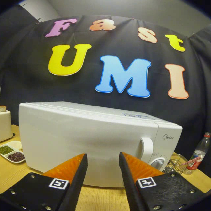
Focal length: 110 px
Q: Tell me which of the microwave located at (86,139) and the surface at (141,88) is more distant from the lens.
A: surface at (141,88)
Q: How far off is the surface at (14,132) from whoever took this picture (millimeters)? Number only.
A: 442
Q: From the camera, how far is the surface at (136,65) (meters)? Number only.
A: 0.645
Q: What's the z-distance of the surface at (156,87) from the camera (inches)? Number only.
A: 24.5
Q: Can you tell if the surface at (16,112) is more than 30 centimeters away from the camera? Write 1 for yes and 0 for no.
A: 1
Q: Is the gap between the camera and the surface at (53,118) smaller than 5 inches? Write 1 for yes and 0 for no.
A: 0
